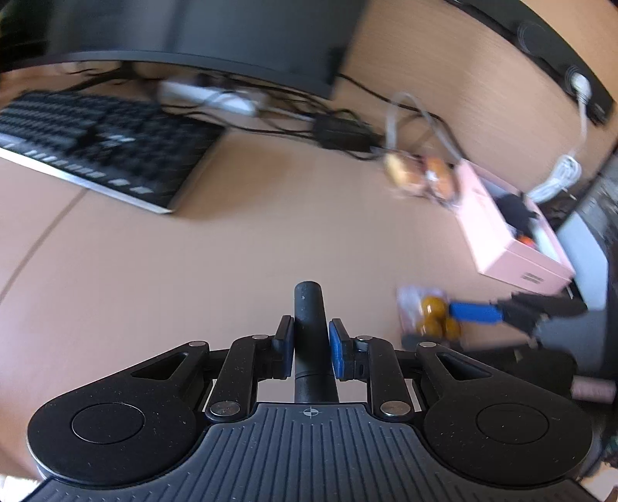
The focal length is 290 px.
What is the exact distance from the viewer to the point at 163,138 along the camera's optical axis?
0.788ft

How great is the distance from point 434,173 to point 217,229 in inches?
12.05

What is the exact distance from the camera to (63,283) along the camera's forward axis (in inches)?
6.19

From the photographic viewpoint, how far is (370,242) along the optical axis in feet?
0.954

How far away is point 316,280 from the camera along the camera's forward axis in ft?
0.779

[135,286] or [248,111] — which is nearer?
[135,286]

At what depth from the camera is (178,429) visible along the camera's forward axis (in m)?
0.050

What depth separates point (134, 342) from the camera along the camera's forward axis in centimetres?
15.5

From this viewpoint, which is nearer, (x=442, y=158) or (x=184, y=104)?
(x=184, y=104)

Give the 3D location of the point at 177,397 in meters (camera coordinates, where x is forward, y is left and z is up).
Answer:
(0.061, 0.033, -0.036)

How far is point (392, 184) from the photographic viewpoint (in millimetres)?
388

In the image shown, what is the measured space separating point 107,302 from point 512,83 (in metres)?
0.611

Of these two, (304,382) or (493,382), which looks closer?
(493,382)

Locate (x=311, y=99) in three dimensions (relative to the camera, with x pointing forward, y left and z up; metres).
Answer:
(0.434, -0.002, 0.255)

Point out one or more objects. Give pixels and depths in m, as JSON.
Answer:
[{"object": "black cylindrical stick", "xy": [308, 309], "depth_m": 0.143}]

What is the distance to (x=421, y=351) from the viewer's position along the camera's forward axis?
8.7 centimetres

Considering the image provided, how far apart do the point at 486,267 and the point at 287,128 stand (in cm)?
33.7

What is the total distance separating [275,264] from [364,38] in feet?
1.232
